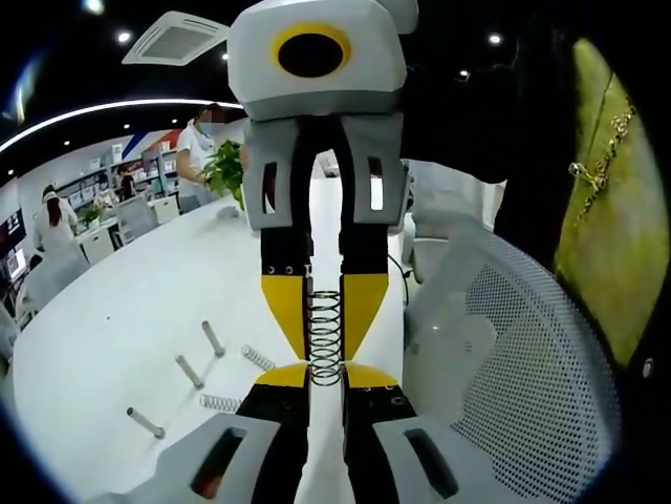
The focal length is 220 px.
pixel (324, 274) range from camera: 0.446 metres
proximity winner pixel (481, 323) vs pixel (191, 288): pixel (481, 323)
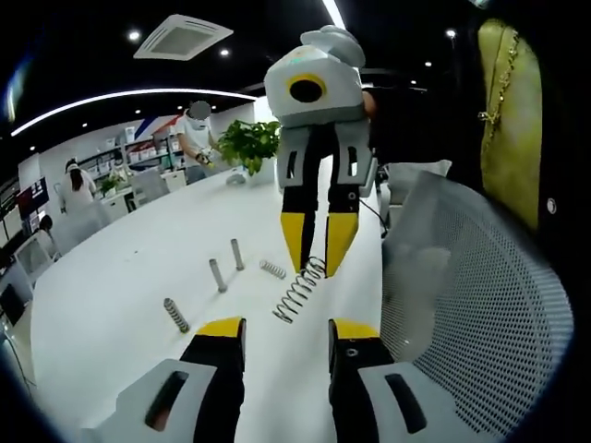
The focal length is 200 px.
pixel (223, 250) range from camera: 0.403 metres
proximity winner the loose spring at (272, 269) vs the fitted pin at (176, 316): the fitted pin
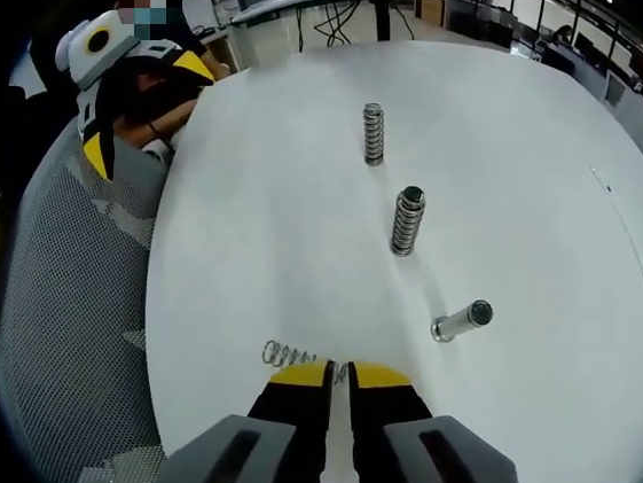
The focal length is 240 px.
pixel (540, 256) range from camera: 0.138 metres
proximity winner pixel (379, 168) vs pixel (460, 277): pixel (460, 277)
